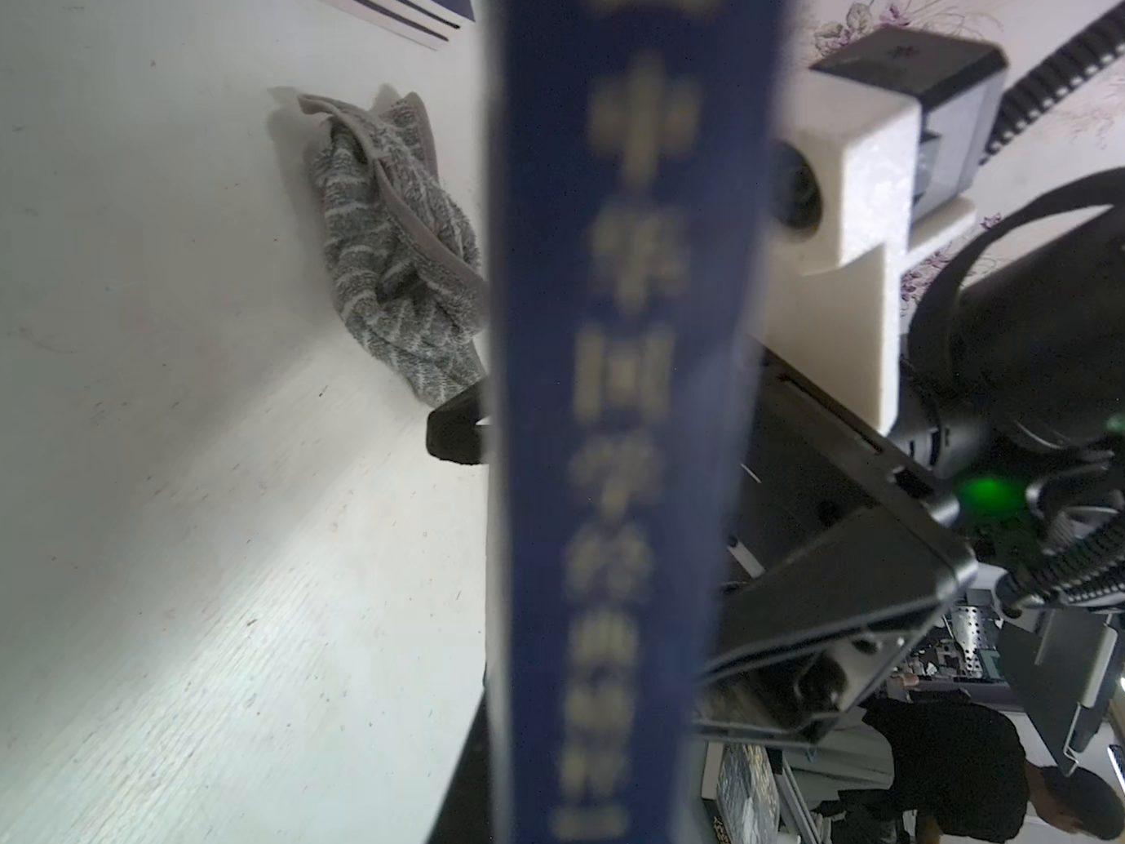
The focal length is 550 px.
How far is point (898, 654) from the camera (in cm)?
12.6
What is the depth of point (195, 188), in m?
0.227
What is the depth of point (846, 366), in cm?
14.8
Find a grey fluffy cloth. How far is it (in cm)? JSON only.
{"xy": [410, 295], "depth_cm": 29.0}
